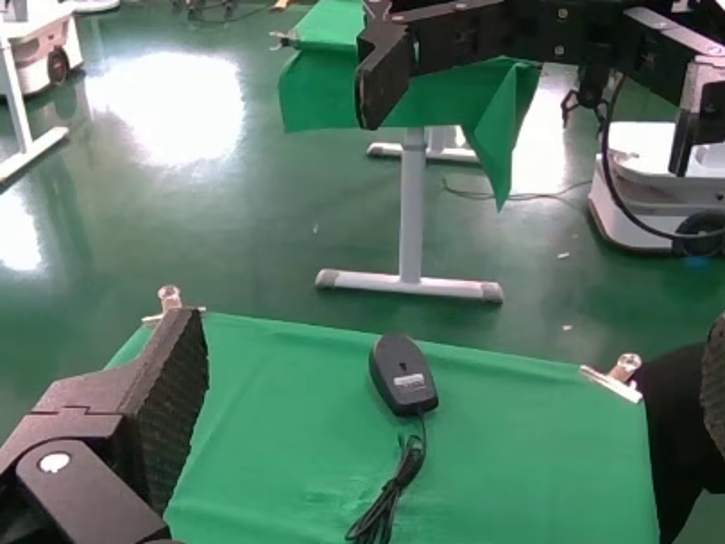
Query: Checking: how far is the surface at (469, 473) from the surface at (668, 421)?
[1] 10.5 centimeters [2] 17.7 centimeters [3] 29.9 centimeters
Result: 3
Query: Distance of the surface at (265, 450) from the lens?
[1] 81.1 centimeters [2] 46.3 centimeters
Result: 1
Query: What's the camera depth reading for the surface at (668, 421)?
[1] 92.8 centimeters [2] 43.6 centimeters [3] 20.5 centimeters
Result: 1
Query: Is it the case that the surface at (278, 399) lies farther from the camera than the surface at (294, 518)?
[1] No [2] Yes
Result: 2
Query: Between the surface at (453, 467) and the surface at (278, 399), how far is it?
[1] 21.3 centimeters [2] 5.6 centimeters [3] 2.9 centimeters [4] 11.0 centimeters
Result: 1
Query: Distance from the surface at (294, 518) to the surface at (265, 450)?
[1] 6.1 centimeters [2] 21.3 centimeters [3] 14.1 centimeters [4] 9.3 centimeters
Result: 4
Query: What's the distance to the surface at (639, 405) from the camera position?
[1] 40.1 centimeters [2] 88.0 centimeters
Result: 2
